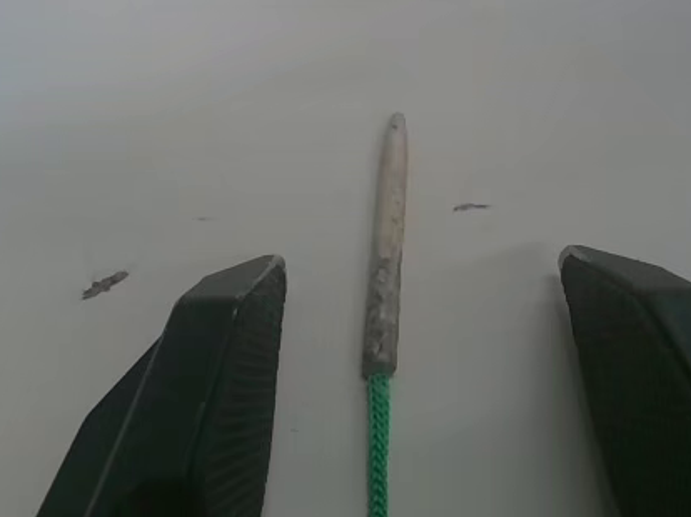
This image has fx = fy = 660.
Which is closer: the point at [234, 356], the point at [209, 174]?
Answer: point at [234, 356]
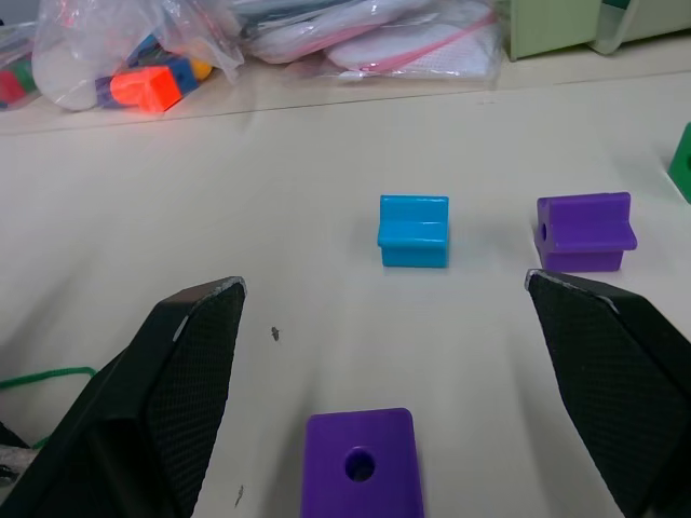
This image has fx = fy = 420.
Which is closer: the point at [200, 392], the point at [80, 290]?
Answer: point at [200, 392]
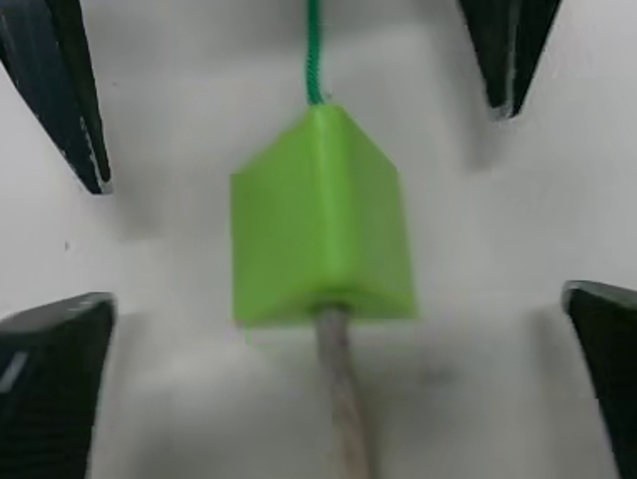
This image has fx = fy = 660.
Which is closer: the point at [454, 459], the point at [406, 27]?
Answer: point at [454, 459]
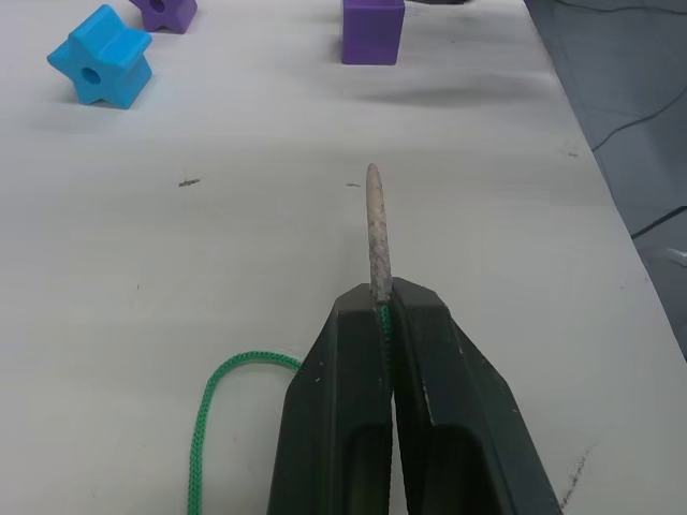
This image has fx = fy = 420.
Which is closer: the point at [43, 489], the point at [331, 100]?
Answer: point at [43, 489]
